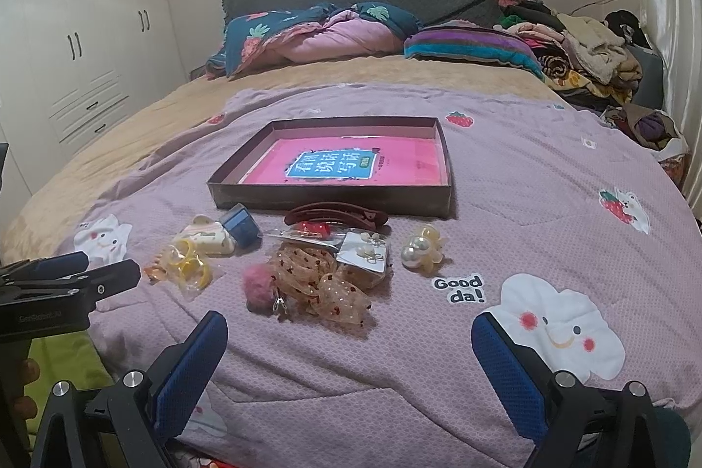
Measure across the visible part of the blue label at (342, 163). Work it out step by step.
Actual size: about 12.4 cm
Endpoints: (292, 163), (374, 163)
Size in pixels = 374 - 292 = 82 px
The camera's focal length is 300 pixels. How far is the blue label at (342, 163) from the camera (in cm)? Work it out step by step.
Depth = focal length * actual size / size in pixels = 300 * 12.4 / 82 = 45.4 cm
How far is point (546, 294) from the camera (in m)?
0.224
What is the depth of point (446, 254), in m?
0.282
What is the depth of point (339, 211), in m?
0.309
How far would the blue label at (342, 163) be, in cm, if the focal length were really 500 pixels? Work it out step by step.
Depth = focal length * actual size / size in pixels = 500 * 12.4 / 82 = 75.6 cm
